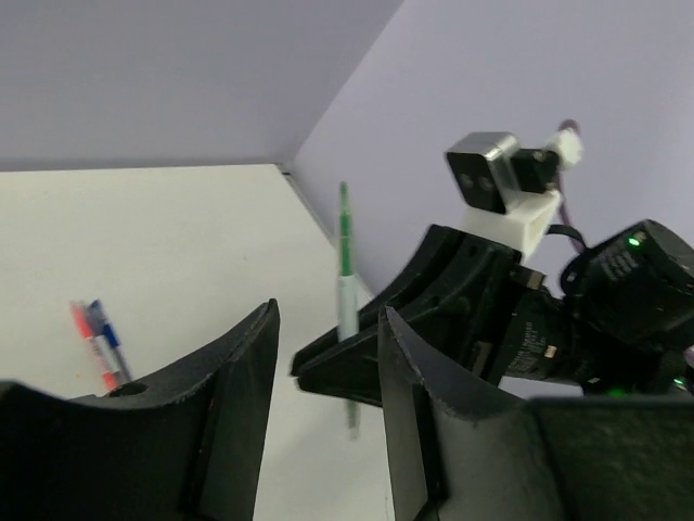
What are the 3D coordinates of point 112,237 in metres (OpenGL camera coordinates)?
(-0.324, 0.036, -0.586)

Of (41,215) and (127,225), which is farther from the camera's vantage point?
(127,225)

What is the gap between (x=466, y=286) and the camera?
0.214 m

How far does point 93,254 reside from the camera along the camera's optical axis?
55.6 cm

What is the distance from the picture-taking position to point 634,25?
1.865 ft

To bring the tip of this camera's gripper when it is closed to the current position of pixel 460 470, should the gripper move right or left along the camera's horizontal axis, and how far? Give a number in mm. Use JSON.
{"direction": "right", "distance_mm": 21}

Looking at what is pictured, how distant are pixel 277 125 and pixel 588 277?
70.4 centimetres

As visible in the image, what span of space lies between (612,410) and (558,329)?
0.798 ft

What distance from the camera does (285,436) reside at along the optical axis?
0.567m

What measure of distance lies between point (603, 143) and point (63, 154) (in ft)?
2.549

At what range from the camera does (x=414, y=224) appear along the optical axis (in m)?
0.821

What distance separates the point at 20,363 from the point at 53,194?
0.244 metres

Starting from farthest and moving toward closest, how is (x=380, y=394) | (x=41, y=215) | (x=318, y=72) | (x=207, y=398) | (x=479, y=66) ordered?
(x=318, y=72), (x=479, y=66), (x=41, y=215), (x=380, y=394), (x=207, y=398)

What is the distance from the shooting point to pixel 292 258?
77.8 centimetres

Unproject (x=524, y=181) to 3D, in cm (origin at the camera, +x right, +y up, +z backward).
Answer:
(9.7, 4.4, -23.0)

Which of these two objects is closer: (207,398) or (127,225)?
(207,398)

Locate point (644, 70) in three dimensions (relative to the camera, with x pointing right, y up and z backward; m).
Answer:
(0.408, 0.263, -0.571)

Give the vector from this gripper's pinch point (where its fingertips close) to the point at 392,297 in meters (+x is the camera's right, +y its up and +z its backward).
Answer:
(0.032, -0.002, -0.089)

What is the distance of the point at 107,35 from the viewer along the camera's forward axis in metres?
0.494

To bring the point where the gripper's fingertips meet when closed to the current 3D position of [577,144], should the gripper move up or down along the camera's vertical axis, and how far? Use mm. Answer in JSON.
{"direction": "up", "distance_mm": 81}

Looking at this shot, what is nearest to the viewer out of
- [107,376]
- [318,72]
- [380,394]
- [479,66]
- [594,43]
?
[380,394]

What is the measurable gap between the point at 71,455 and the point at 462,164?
238 mm

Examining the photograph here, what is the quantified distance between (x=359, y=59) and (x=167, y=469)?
2.836 feet

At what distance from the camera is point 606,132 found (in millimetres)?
611

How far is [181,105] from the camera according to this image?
650 mm

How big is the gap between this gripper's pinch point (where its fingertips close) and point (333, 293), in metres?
0.641
